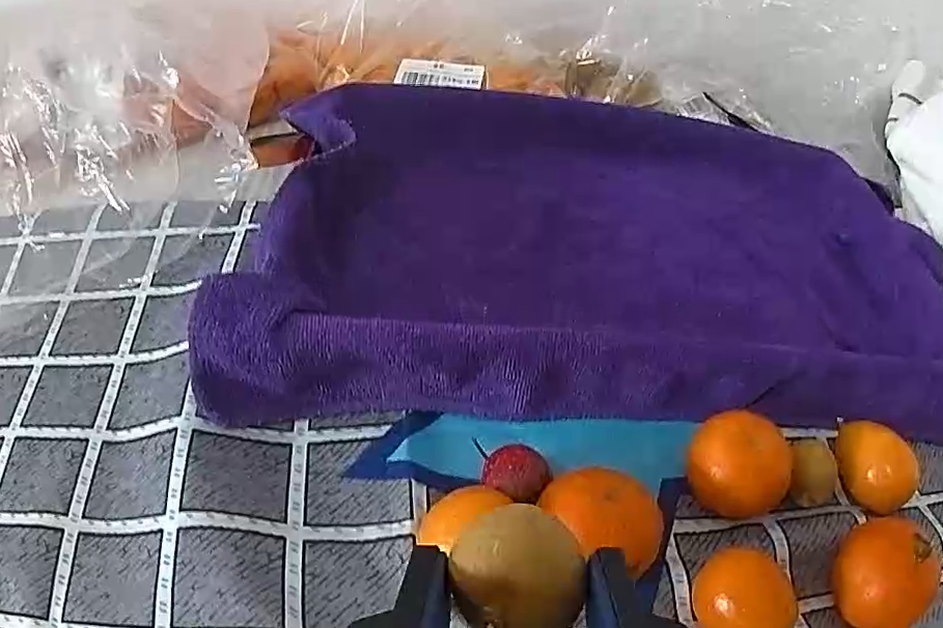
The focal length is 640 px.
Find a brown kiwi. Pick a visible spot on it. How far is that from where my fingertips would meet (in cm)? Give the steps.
Where the fingertips would meet: at (515, 570), depth ≈ 13.1 cm
Brown kiwi: at (517, 590), depth ≈ 10.9 cm
Ahead = object depth - fingertip depth = 10.9 - 13.1 = -2.2 cm
Right of the fingertips ≈ 0.0 cm
Down from the fingertips ≈ -0.2 cm
Straight-line distance = √(ahead² + right² + down²) = √((-2.2)² + 0.0² + (-0.2)²) = 2.2 cm
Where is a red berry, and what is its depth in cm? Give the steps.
Position in the image: (515, 472)
Opposite edges: (489, 455), (544, 486)
Apparent size = √((544 - 489)² + (486 - 455)²) = 63 px
True size ≈ 2.0 cm
Distance = focal length · true size / apparent size = 640 · 2.0 / 63 = 20.3 cm
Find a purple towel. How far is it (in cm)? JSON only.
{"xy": [579, 264], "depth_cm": 29.4}
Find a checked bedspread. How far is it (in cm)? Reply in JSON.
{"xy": [6, 472], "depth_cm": 18.4}
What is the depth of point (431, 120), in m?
0.331
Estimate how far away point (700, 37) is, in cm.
39.4
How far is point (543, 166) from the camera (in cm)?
34.7
